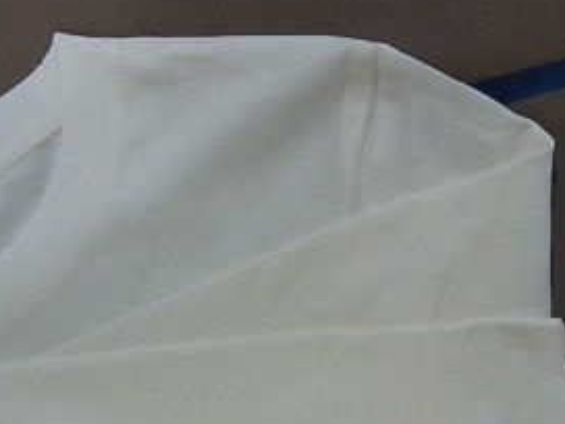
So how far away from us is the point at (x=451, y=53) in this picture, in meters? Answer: Around 0.332 meters.
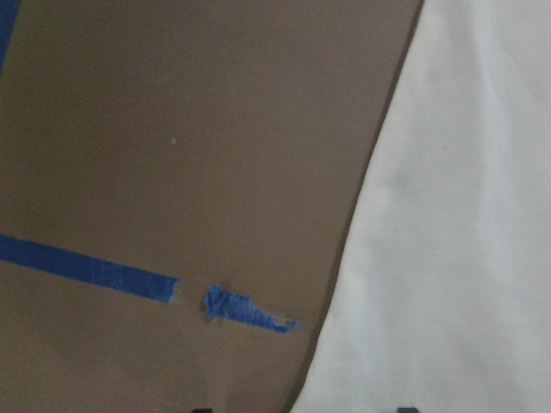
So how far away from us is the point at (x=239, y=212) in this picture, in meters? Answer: Around 0.154 meters.
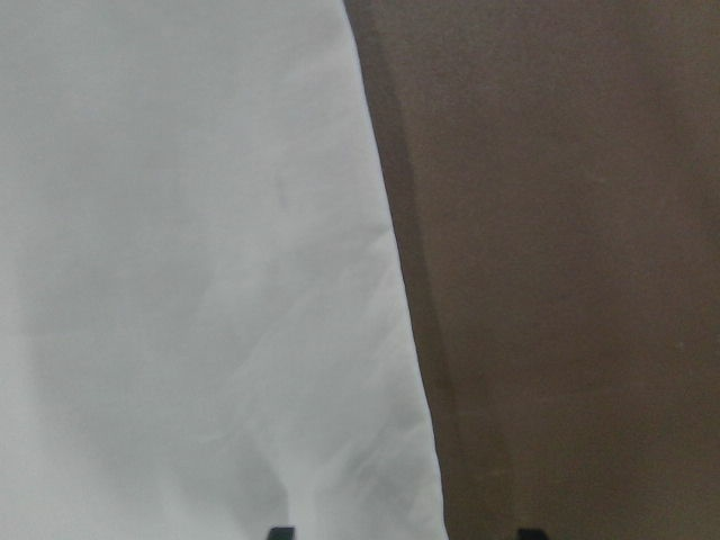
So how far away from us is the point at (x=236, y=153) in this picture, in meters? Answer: Around 0.159 meters.
